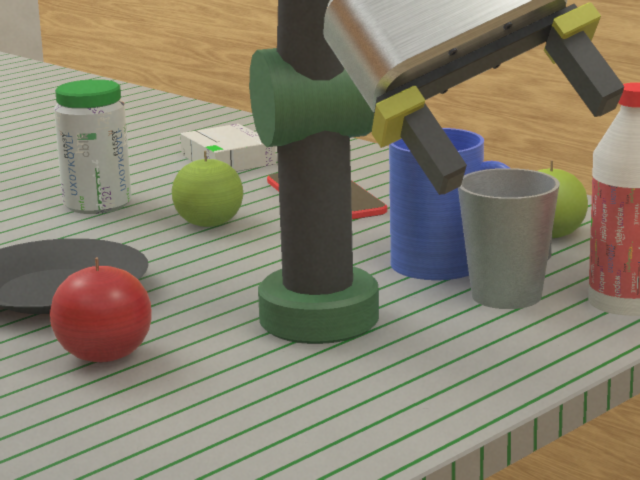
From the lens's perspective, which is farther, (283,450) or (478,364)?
(478,364)

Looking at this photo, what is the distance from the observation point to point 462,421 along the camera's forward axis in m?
1.04

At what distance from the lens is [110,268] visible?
1.15 metres

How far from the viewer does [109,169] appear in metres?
1.49

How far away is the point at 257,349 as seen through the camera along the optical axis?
3.835 feet

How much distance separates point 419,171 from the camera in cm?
126.9

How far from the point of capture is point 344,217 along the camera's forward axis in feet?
3.84

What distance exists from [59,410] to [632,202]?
0.47 metres

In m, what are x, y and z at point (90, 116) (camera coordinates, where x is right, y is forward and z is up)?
(-0.225, 1.461, 0.121)

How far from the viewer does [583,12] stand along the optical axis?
31.22 inches

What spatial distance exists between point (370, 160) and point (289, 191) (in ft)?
1.64

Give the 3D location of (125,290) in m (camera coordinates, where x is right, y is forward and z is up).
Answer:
(-0.147, 1.128, -0.038)

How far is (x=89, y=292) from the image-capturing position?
112.0 centimetres

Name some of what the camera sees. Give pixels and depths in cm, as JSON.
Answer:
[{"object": "jar", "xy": [92, 146], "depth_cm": 147.1}, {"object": "plate", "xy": [53, 264], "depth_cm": 134.5}]

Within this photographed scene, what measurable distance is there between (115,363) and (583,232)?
49.0 centimetres

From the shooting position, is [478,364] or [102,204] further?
[102,204]

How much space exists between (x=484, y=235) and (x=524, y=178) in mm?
80

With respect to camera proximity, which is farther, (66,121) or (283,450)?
(66,121)
